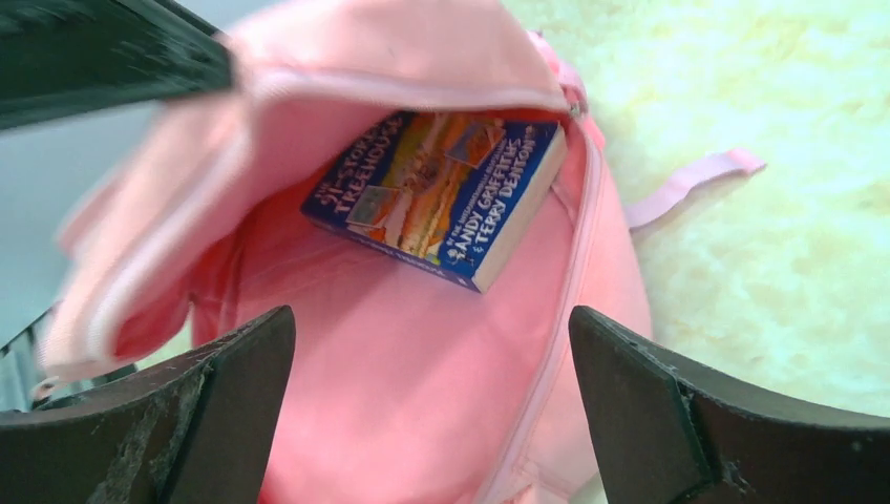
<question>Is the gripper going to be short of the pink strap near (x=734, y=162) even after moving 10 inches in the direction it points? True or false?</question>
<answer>False</answer>
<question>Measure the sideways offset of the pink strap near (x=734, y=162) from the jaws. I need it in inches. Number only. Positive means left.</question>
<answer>-8.8</answer>
